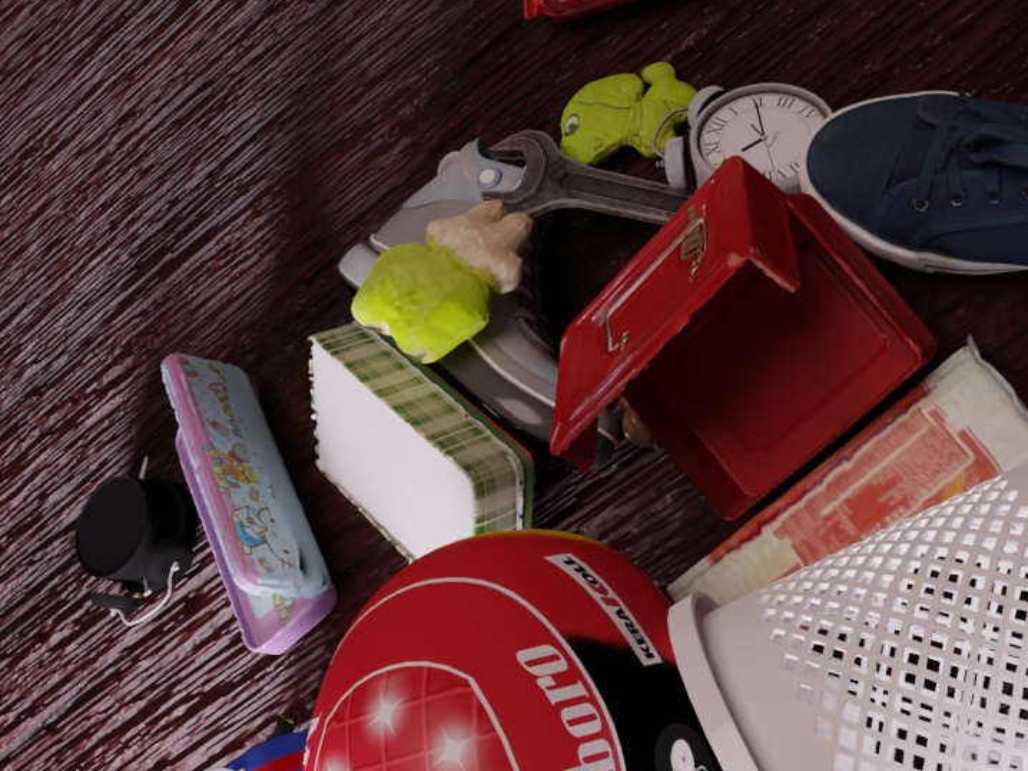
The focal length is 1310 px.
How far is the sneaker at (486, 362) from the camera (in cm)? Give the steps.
Opposite edges: (346, 252), (547, 442)
Actual span across the view ≈ 18.2 cm
Span in pixels = √((547 − 346)² + (442 − 252)²) = 277 px
Depth = focal length × actual span ÷ span in pixels = 1310 × 18.2 ÷ 277 = 86.1 cm
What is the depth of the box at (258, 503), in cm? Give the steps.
Opposite edges: (177, 354), (289, 651)
Actual span across the view ≈ 22.5 cm
Span in pixels = √((289 − 177)² + (651 − 354)²) = 317 px
Depth = focal length × actual span ÷ span in pixels = 1310 × 22.5 ÷ 317 = 93.0 cm
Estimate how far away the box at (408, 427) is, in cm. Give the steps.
Opposite edges: (312, 336), (522, 529)
Actual span across the view ≈ 18.3 cm
Span in pixels = √((522 − 312)² + (529 − 336)²) = 285 px
Depth = focal length × actual span ÷ span in pixels = 1310 × 18.3 ÷ 285 = 84.1 cm
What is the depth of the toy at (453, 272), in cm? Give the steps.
Opposite edges: (521, 212), (407, 356)
Actual span across the view ≈ 11.3 cm
Span in pixels = √((521 − 407)² + (356 − 212)²) = 184 px
Depth = focal length × actual span ÷ span in pixels = 1310 × 11.3 ÷ 184 = 80.5 cm
